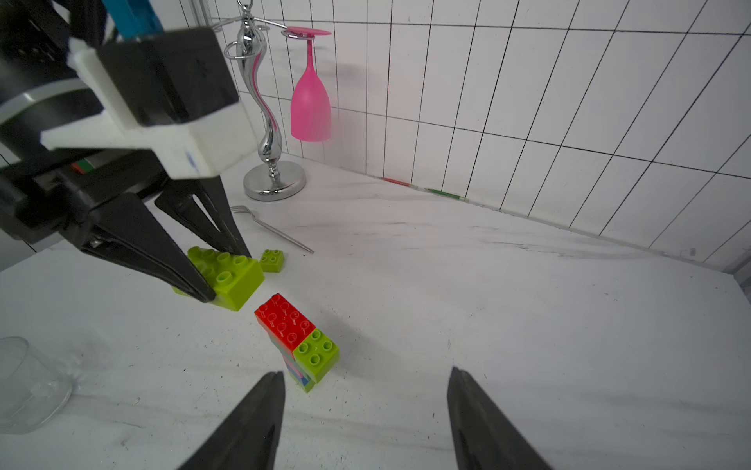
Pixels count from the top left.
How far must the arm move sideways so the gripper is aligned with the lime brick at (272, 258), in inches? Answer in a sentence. The lateral move that lines the hand up with the lime brick at (272, 258) is 6.2 in to the left.
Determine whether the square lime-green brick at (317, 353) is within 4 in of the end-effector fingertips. No
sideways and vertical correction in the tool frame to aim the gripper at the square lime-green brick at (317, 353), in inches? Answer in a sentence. To center the square lime-green brick at (317, 353) on the tool axis, the gripper moves 1.9 in to the left and 4.5 in down.
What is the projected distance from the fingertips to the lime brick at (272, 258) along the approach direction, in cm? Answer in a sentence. In the gripper's forward direction, the gap from the tips to the lime brick at (272, 258) measures 31.1 cm.
